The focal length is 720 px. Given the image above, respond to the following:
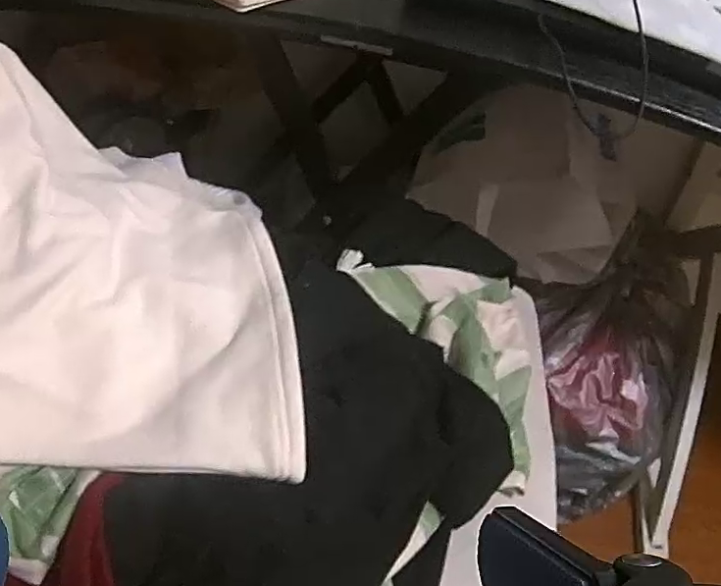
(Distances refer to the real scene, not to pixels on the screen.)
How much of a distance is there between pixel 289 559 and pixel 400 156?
1.500 ft

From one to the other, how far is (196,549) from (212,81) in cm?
86.6

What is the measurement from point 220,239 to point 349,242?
6.16 inches

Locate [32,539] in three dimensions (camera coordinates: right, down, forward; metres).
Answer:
(-0.182, 0.139, 0.367)

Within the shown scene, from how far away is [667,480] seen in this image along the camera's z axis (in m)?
1.086

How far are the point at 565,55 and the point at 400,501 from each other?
0.406 m

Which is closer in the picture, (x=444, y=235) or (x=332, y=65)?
(x=444, y=235)

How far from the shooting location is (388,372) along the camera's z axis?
48.1cm

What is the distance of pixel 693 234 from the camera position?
118.1 cm

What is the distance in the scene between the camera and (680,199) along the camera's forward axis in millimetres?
1254

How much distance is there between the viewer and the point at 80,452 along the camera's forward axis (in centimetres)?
39.0

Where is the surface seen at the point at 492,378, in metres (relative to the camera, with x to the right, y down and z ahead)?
(0.103, 0.064, 0.557)

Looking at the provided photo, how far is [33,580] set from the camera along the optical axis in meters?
0.357

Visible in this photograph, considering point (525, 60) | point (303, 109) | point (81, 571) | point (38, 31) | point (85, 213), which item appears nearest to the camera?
point (81, 571)

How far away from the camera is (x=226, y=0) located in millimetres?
580

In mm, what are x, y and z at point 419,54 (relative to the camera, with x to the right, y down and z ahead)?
(54, -201, 598)

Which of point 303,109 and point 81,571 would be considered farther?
point 303,109

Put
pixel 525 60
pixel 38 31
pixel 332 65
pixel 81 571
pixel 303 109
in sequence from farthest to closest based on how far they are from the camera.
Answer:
pixel 332 65
pixel 38 31
pixel 303 109
pixel 525 60
pixel 81 571

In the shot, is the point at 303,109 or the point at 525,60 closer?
the point at 525,60

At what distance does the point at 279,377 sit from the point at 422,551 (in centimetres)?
15.9

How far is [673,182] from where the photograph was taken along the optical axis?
1254mm

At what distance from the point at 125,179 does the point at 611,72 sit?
1.410 feet

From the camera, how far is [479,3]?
0.624 meters
